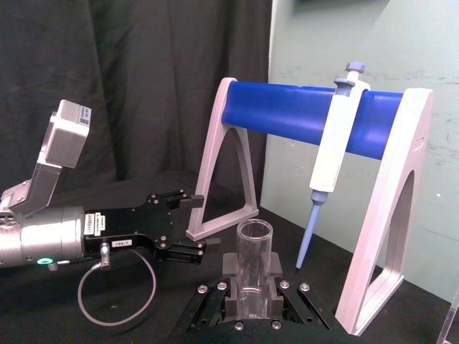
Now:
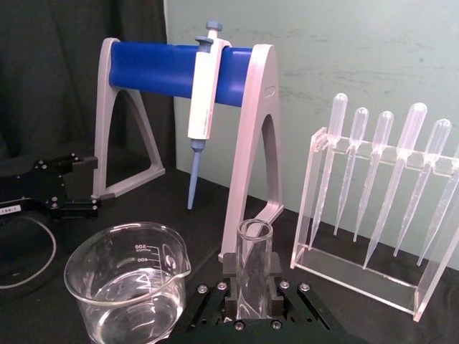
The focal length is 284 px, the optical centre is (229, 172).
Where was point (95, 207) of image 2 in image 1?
[200, 252]
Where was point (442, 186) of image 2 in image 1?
out of view
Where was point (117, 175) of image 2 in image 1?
[211, 211]
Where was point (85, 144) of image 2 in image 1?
[181, 174]
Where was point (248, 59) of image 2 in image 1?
[397, 105]
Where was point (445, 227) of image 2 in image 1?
out of view
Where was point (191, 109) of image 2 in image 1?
[318, 157]
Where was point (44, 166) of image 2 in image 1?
[156, 201]
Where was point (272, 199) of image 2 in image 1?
[392, 267]
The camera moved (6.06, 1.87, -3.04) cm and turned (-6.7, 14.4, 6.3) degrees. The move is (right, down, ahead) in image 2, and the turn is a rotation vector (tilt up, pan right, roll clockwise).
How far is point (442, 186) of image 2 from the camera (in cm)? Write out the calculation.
Match in image 1: out of view, so can't triangulate
Estimated depth ≈ 62.7 cm
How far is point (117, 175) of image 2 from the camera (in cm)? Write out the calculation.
Match in image 1: (211, 211)
Lens distortion: small
Corrected for the turn = (211, 211) rotated by (6.7, -14.4, -6.3) degrees = (140, 184)
Shift in x = 140 − 117 = 23 px
Pixels from centre = 140 − 229 = -89 px
Depth = (focal length × move right − pixels from centre × move ahead) ÷ shift = (284 × 6.06 − (-89) × (-3.04)) ÷ 23 = (1721.04 − 270.56) ÷ 23 = 1450.48 ÷ 23 = 63.1 cm
